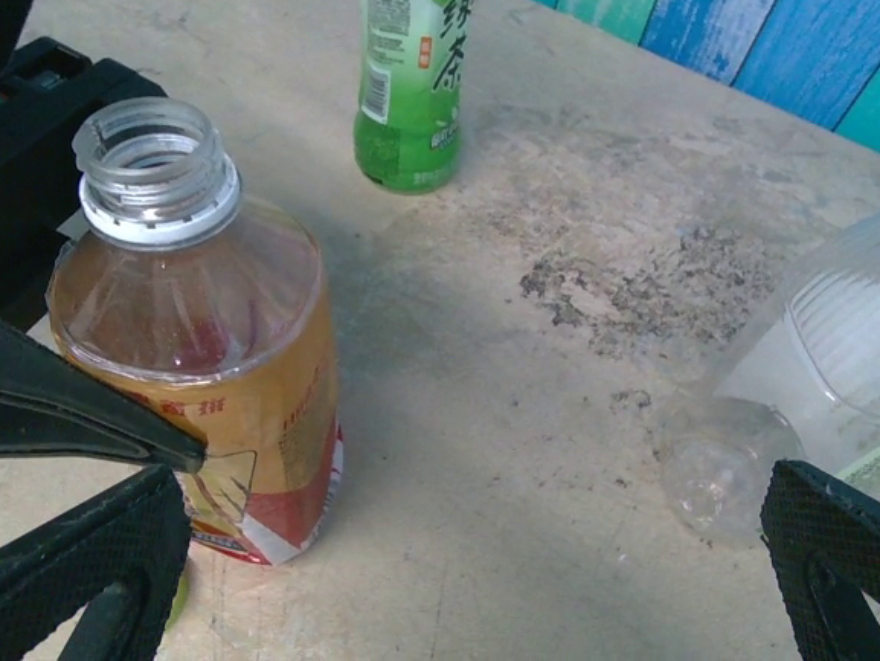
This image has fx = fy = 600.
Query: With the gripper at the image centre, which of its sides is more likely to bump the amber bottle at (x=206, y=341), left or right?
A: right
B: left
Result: B
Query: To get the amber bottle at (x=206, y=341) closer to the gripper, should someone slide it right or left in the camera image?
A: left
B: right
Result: B
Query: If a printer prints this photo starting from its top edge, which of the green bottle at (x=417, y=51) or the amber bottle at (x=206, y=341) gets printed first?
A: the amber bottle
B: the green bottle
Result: B
